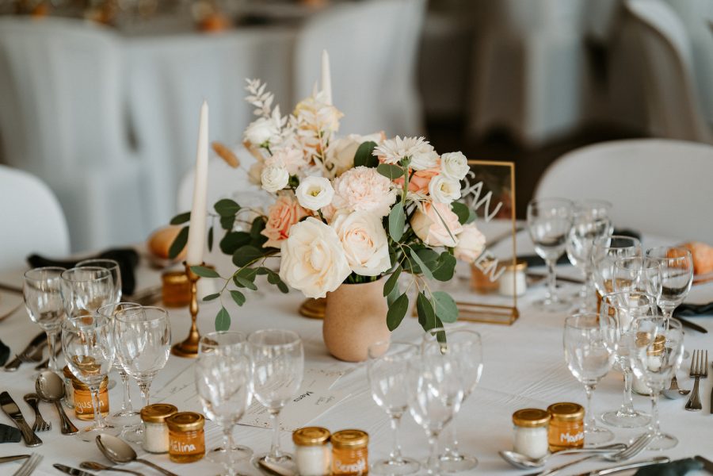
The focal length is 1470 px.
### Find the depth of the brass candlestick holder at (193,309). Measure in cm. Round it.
212

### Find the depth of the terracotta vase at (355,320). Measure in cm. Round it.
202

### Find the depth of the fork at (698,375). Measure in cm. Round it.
197

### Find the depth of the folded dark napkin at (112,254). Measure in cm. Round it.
249

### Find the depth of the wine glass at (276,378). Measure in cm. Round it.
175

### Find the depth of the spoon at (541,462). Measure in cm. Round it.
176

